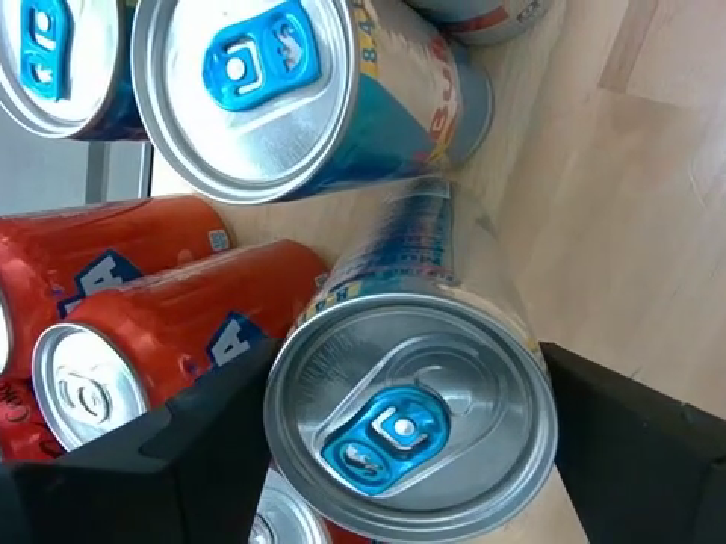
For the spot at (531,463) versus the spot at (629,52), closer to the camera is the spot at (531,463).
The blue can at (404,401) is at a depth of eight centimetres.
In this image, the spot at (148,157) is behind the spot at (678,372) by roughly eight centimetres.
